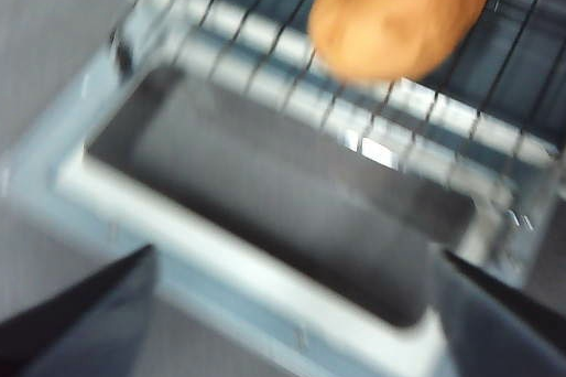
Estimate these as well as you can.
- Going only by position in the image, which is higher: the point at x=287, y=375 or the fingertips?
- The fingertips are higher in the image.
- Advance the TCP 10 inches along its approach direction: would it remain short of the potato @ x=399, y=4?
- Nope
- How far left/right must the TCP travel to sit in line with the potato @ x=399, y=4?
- 1.7 inches to the right or so.
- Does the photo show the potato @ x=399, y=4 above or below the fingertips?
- In the photo, the potato @ x=399, y=4 is above the fingertips.
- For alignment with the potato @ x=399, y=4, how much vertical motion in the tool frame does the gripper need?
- Around 2.3 inches up, I think.
